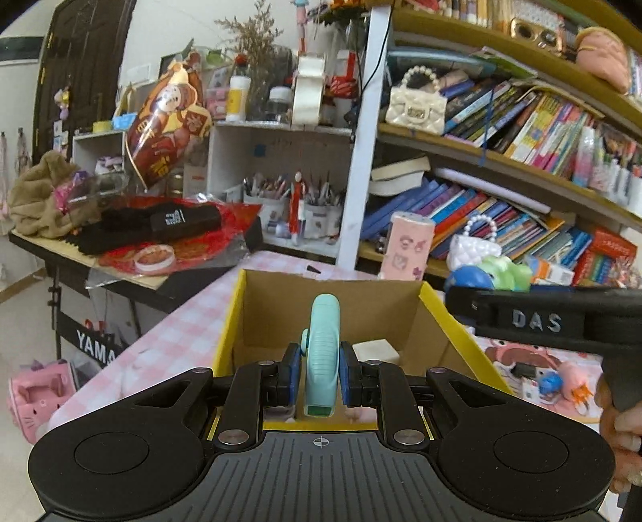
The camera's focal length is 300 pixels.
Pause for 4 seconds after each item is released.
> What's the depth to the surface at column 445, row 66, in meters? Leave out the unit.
0.487
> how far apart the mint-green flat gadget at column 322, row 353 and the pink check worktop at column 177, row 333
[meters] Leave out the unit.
0.332
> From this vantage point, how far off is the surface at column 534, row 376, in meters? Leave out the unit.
0.360
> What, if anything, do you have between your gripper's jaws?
A mint-green, rounded flat object
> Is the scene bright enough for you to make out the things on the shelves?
Yes, the room is brightly lit and the shelf contents are easy to make out.
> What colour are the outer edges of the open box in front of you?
The edges of the open box are yellow.
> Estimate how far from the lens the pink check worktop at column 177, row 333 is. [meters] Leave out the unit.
0.385
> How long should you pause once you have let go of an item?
You should pause for 4 seconds.
